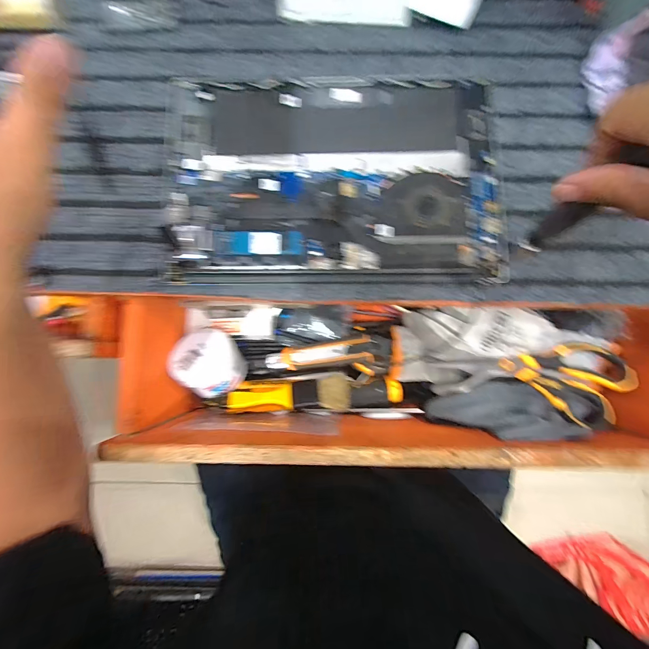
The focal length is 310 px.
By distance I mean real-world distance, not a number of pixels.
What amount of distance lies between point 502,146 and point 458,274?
0.458ft

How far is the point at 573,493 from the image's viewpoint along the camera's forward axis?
107.6cm

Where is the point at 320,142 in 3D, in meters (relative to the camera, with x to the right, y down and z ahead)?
(-0.004, -0.195, 0.332)

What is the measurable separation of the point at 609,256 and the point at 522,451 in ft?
0.69

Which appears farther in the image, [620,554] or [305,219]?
[620,554]

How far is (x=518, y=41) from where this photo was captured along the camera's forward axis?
1.090 feet

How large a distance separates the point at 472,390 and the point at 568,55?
371 mm

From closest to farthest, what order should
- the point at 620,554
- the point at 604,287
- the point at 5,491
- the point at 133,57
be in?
1. the point at 5,491
2. the point at 604,287
3. the point at 133,57
4. the point at 620,554

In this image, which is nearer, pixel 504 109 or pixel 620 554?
pixel 504 109

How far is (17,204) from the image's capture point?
0.18 metres

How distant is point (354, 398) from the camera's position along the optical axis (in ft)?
1.38

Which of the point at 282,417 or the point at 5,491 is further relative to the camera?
the point at 282,417

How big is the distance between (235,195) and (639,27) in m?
0.42

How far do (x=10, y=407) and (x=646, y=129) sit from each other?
39.8 cm

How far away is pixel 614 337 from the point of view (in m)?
0.36

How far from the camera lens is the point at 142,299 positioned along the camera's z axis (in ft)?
1.11

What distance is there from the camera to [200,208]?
305mm

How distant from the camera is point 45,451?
0.24 meters

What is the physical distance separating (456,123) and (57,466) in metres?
0.47

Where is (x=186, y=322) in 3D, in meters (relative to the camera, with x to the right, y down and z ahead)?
(-0.198, -0.003, 0.443)

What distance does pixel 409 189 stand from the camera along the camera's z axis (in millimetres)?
301

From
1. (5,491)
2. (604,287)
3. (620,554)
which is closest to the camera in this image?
(5,491)

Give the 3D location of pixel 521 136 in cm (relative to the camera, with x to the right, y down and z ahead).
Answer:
(20.0, -19.1, 31.3)
